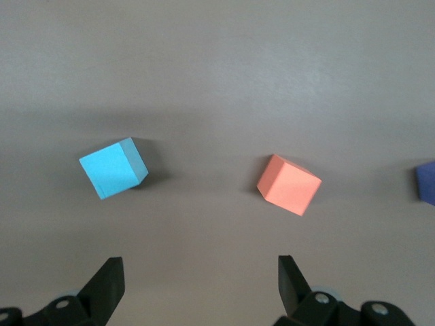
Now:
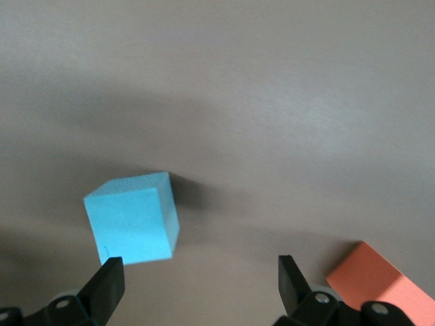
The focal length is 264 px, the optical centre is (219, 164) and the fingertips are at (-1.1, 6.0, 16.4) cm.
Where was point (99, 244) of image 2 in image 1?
[95, 185]
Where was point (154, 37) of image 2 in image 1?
[98, 53]
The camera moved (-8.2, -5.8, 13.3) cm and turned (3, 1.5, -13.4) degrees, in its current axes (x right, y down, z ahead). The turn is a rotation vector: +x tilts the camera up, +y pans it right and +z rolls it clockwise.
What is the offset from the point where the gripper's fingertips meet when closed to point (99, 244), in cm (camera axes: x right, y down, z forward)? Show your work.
In image 1: (95, 185)
Lens distortion: small
With the camera's turn undone = (95, 185) rotated by (-3, -1.5, 13.4) degrees = (83, 169)
Disparity in y = 169 - 244 = -75 px
Pixels from centre = 169 - 164 = 5 px
Depth = (focal length × move down - pixels from centre × move ahead) / disparity = (264 × (-5.8) - 5 × 13.3) / (-75) = (-1531.2 - 66.5) / (-75) = -1597.7 / (-75) = 21.3 cm
Right of the camera = (x - centre x) × depth / focal length = (99 - 219) × 21.3 / 264 = -9.7 cm
Down from the camera = (y - centre y) × depth / focal length = (244 - 164) × 21.3 / 264 = 6.5 cm
From the fingertips = (right, down, depth) - fingertips = (-9.7, 6.5, 21.3) - (-1.1, 6.0, 16.4) = (-8.6, 0.5, 4.9) cm
Between the fingers? no
